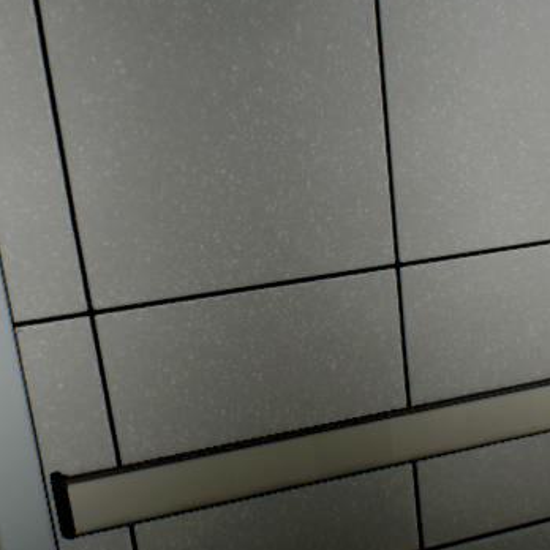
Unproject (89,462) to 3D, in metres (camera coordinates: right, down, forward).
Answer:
(-0.54, 0.54, 1.54)

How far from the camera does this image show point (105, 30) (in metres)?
1.29

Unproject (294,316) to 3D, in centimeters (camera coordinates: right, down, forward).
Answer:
(6, 12, 155)

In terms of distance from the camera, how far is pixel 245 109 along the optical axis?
1.39 meters

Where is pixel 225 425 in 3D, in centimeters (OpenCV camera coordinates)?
(-15, 45, 159)

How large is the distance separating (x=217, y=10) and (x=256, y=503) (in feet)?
4.85

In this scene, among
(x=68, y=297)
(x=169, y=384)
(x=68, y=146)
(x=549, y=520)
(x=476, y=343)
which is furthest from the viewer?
(x=549, y=520)

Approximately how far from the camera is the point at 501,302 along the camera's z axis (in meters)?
1.66

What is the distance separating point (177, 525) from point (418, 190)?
1.27 meters

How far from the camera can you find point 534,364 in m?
1.74

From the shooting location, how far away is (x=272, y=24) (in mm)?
1354

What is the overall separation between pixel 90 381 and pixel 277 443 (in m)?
0.58

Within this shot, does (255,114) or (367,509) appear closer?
(255,114)

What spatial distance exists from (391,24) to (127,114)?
0.80 m

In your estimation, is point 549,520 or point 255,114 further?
point 549,520

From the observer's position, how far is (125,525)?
154 centimetres

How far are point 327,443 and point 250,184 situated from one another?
83 cm

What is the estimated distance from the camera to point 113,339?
1.47 meters

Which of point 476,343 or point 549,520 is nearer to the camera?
point 476,343

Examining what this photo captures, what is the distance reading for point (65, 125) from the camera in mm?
1321

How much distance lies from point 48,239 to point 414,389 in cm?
121

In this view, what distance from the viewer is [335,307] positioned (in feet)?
5.14

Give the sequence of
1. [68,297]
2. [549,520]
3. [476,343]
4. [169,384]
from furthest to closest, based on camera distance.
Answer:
[549,520]
[476,343]
[169,384]
[68,297]
